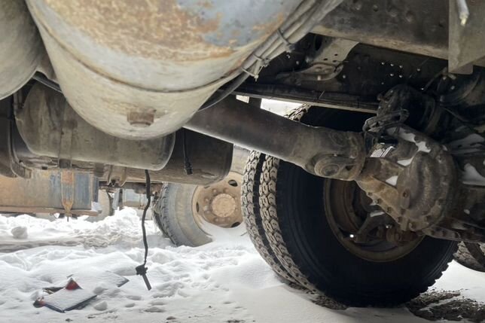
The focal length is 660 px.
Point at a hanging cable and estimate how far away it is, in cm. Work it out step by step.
Position in the image: (143, 266)
Opposite edges: (147, 170), (147, 289)
Span in pixels = 289 - 170 = 119 px
Actual span ≈ 47.7 cm
Depth = focal length · actual span / span in pixels = 660 · 47.7 / 119 = 264.6 cm
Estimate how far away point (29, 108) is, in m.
2.234
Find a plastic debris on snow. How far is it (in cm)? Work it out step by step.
Position in the image: (65, 297)
Opposite edges: (34, 303), (96, 294)
Span in pixels = √((96 - 34)² + (303 - 294)²) = 63 px
Actual span ≈ 29.5 cm
Depth = focal length · actual span / span in pixels = 660 · 29.5 / 63 = 309.0 cm
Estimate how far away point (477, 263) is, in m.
4.146
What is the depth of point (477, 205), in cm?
246.7
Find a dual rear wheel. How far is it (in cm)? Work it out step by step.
Position in the image: (332, 231)
Opposite edges: (245, 169), (419, 293)
Span in pixels = √((419 - 245)² + (293 - 169)²) = 214 px
Actual span ≈ 102.4 cm
Depth = focal length · actual span / span in pixels = 660 · 102.4 / 214 = 315.8 cm
